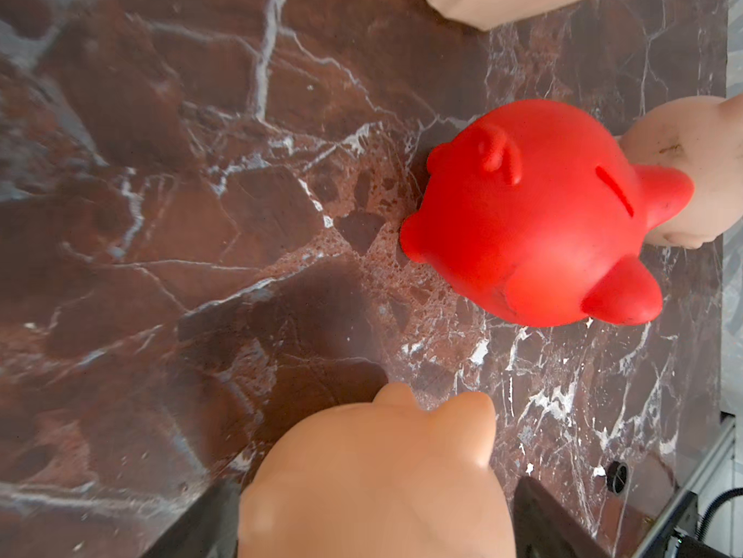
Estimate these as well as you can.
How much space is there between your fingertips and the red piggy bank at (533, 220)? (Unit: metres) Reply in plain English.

Measured from the fingertips, the red piggy bank at (533, 220) is 0.119 metres away.

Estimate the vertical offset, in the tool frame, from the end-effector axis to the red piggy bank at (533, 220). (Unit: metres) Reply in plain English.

The up/down offset of the red piggy bank at (533, 220) from the tool axis, in gripper coordinates, is 0.043 metres up.

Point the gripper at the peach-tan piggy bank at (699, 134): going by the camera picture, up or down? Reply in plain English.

The gripper, to aim squarely at the peach-tan piggy bank at (699, 134), must move in the image up.

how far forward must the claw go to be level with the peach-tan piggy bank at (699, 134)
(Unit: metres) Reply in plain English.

Counting only the direction the gripper points, the peach-tan piggy bank at (699, 134) is ahead of the jaw tips by 0.235 metres.

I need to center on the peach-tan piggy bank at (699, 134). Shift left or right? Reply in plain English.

In the photo, the peach-tan piggy bank at (699, 134) is found to the right of the gripper.

